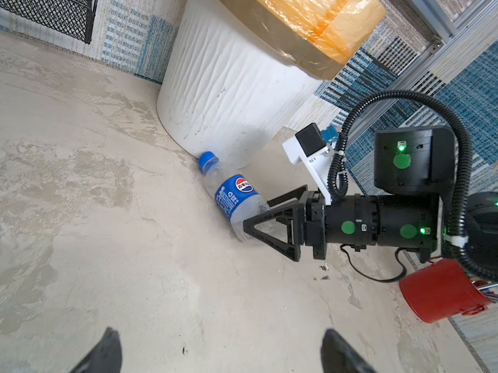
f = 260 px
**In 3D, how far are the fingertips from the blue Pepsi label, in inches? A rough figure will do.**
11

